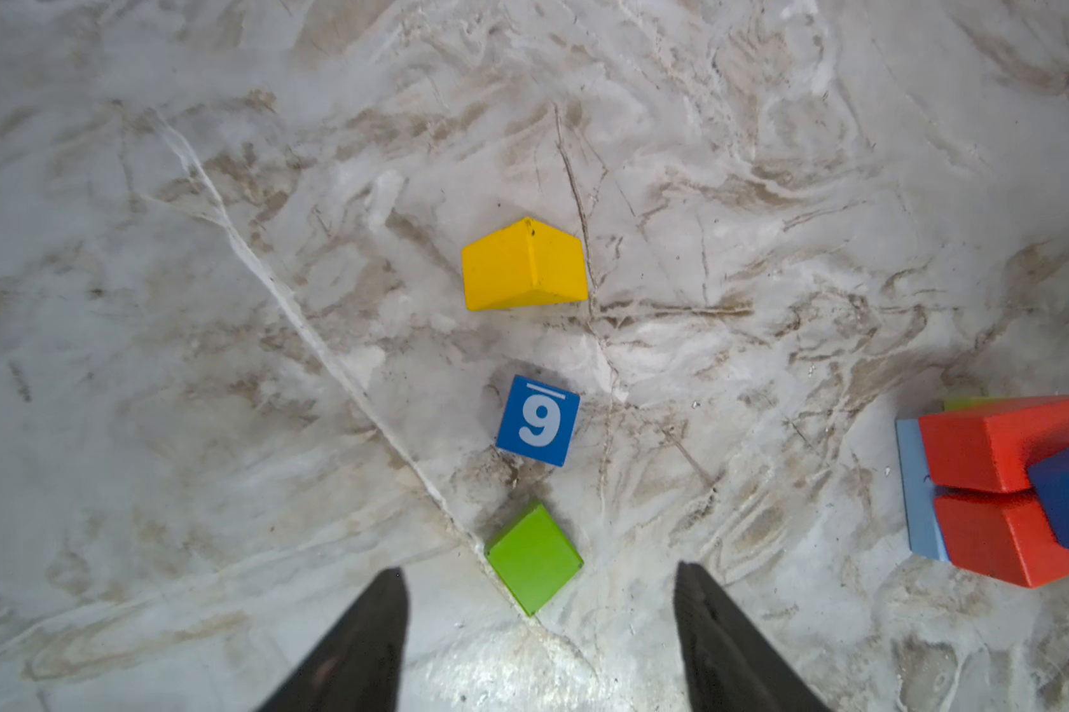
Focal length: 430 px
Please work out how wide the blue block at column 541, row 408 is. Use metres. 0.030 metres
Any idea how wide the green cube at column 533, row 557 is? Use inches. 1.2 inches
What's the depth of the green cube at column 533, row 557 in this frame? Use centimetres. 17.4 centimetres
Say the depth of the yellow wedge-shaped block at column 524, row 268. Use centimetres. 17.9 centimetres
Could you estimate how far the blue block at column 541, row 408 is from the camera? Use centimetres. 18.3 centimetres
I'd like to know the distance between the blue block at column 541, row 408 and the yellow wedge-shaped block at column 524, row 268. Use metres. 0.055 metres
